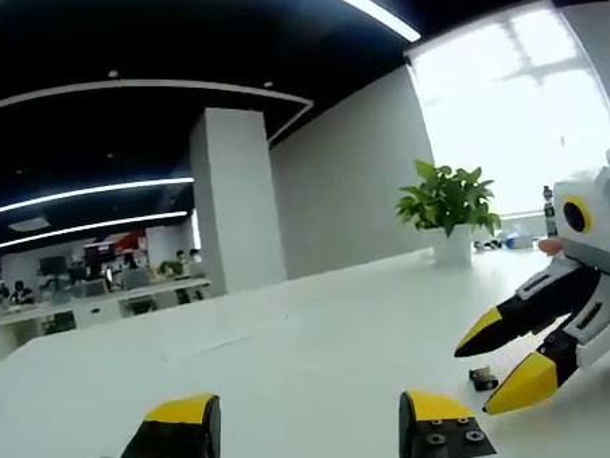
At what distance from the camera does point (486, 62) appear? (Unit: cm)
176 cm

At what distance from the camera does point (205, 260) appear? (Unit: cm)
303 cm

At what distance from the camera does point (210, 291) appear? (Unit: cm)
297 cm

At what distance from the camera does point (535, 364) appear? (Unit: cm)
11 cm

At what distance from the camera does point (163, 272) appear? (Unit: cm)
462 cm

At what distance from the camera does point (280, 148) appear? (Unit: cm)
434 cm

